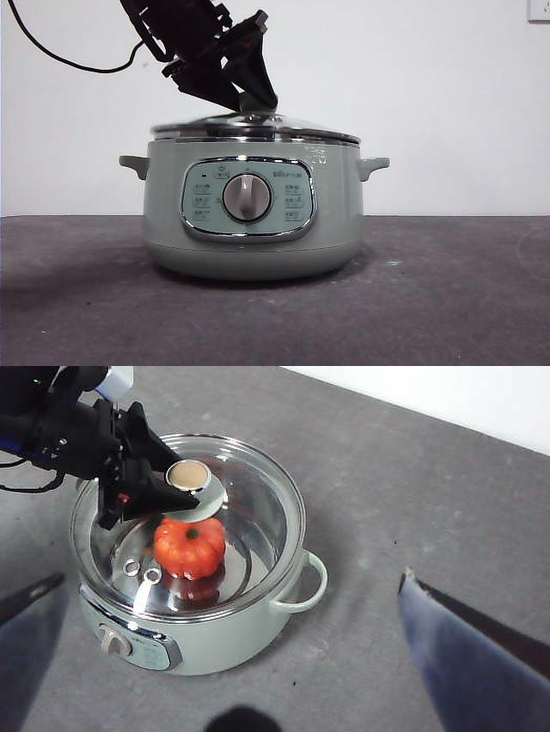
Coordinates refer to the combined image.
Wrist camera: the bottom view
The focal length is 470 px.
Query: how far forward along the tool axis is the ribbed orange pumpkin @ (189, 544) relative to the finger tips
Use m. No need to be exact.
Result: 0.34 m
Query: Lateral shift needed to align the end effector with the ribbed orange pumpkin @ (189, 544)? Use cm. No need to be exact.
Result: 5 cm left
